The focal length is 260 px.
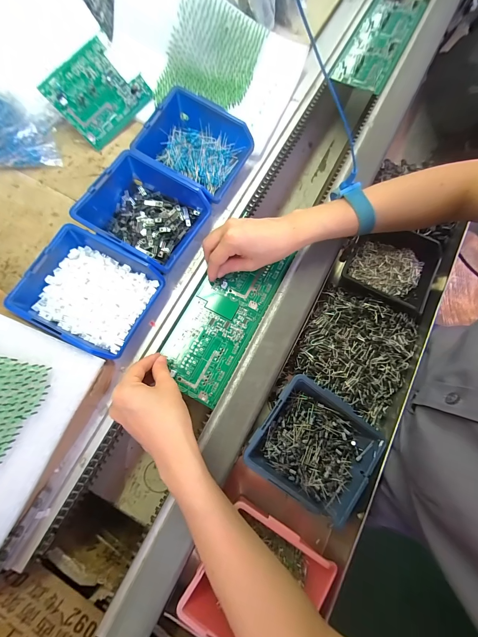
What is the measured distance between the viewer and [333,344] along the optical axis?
36.7 centimetres

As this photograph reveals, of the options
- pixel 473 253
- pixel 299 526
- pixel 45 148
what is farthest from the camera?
pixel 473 253

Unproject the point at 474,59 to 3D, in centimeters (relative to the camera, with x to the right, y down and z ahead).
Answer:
(36.4, -40.0, 40.9)

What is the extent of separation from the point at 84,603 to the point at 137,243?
0.43 m

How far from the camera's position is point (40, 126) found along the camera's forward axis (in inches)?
14.69

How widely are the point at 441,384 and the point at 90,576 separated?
447 millimetres

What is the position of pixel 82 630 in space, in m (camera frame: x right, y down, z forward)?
(-0.165, 0.328, 0.279)

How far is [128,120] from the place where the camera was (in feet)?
1.37

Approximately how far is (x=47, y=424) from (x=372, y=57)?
73.8 cm

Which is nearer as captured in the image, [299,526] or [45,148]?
[299,526]

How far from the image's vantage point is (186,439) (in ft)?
0.79

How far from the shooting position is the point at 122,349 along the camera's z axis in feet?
1.00

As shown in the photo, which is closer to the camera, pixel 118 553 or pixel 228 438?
pixel 228 438

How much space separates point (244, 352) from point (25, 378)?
0.24 m

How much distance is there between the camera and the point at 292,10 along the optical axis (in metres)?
0.48

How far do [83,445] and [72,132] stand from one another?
0.46 m

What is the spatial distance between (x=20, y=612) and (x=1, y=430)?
0.18 meters

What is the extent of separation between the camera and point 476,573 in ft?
0.56

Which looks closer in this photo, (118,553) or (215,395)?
(215,395)

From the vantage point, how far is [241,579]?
0.686 feet

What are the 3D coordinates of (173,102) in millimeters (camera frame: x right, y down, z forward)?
(-91, -302, 371)

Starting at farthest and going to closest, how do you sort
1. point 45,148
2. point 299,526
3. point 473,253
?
point 473,253 → point 45,148 → point 299,526

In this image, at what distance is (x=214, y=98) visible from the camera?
429 mm
